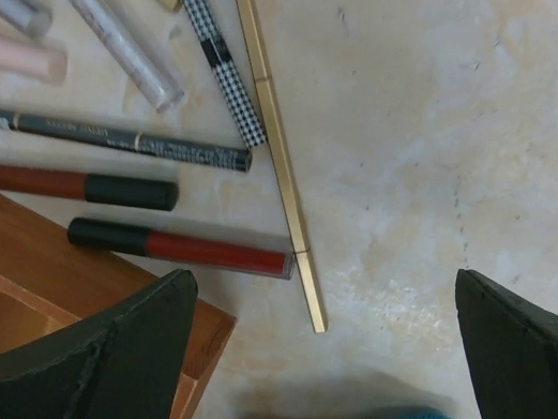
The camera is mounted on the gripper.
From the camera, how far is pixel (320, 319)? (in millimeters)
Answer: 211 millimeters
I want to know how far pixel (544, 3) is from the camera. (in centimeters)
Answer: 15.9 centimeters
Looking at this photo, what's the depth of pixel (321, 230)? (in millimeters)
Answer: 203 millimeters
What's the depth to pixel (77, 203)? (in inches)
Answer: 8.9 inches
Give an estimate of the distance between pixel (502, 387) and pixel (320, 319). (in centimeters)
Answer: 11.5 centimeters
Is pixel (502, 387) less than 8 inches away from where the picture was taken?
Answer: yes
